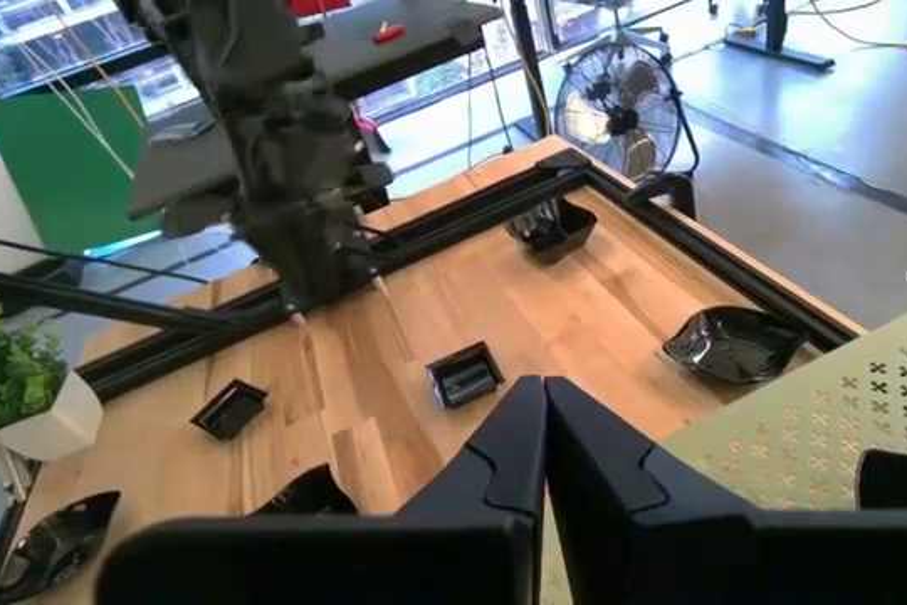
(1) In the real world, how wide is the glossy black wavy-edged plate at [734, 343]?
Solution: My estimate is 8.7 centimeters.
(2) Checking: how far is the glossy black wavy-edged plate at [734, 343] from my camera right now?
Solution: Around 45.2 centimeters.
